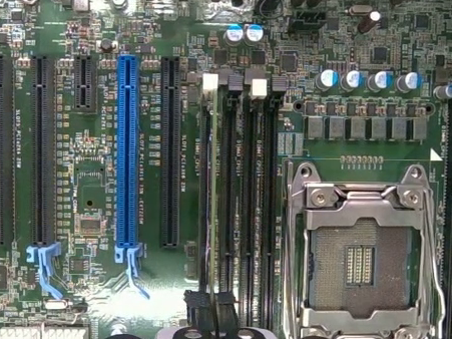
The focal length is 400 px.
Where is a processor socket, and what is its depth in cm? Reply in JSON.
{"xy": [363, 257], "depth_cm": 19.7}
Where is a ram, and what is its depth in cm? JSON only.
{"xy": [213, 197], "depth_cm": 18.9}
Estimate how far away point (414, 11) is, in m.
0.196
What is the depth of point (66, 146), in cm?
19.4
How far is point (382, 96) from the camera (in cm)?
19.7
